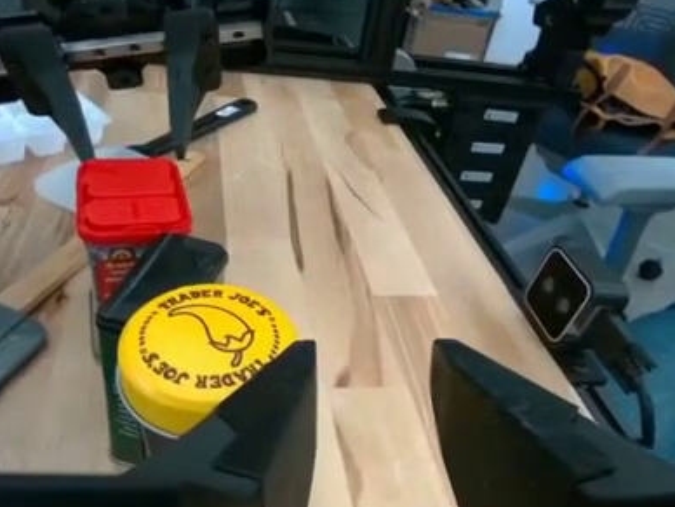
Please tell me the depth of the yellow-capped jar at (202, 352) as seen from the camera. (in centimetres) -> About 15 cm from the camera.
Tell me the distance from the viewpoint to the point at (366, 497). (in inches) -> It's roughly 10 in from the lens.
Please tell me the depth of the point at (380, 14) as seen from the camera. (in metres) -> Estimated at 0.67 m.
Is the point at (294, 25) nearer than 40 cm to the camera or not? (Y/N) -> N
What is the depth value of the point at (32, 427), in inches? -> Looks like 10 in.
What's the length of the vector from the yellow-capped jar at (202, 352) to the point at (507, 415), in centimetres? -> About 9 cm apart.
